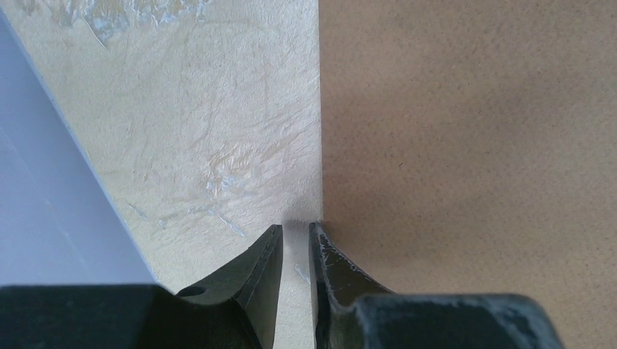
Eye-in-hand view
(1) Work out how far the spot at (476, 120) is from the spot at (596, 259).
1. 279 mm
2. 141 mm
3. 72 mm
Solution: 3. 72 mm
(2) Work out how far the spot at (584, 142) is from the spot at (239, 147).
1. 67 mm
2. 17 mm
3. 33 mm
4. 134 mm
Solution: 4. 134 mm
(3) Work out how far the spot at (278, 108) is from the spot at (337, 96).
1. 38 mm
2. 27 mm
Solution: 2. 27 mm
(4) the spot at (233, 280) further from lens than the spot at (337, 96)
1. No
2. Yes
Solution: 1. No
